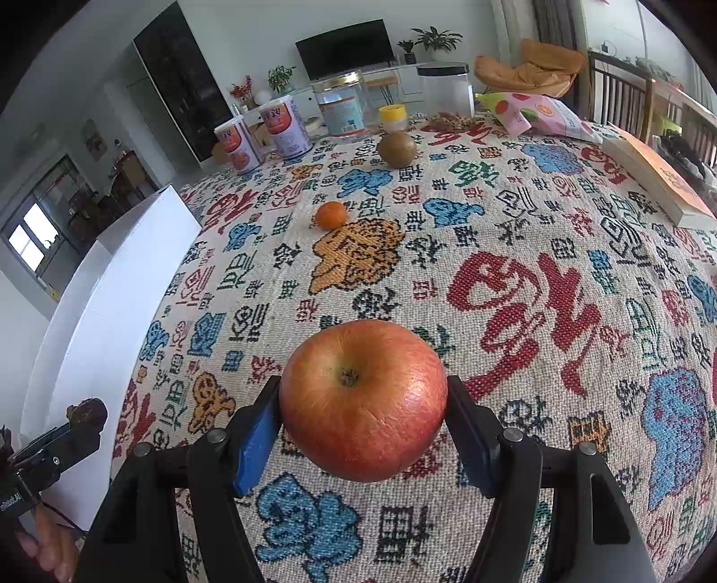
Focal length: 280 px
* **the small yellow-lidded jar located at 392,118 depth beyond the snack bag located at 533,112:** 10.0 cm.
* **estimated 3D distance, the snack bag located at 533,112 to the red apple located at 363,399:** 46.1 cm.
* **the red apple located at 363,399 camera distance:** 8.4 cm.
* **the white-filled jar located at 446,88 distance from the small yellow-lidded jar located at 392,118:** 10.7 cm.
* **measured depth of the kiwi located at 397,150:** 29.6 cm.
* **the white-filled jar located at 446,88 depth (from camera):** 30.8 cm.
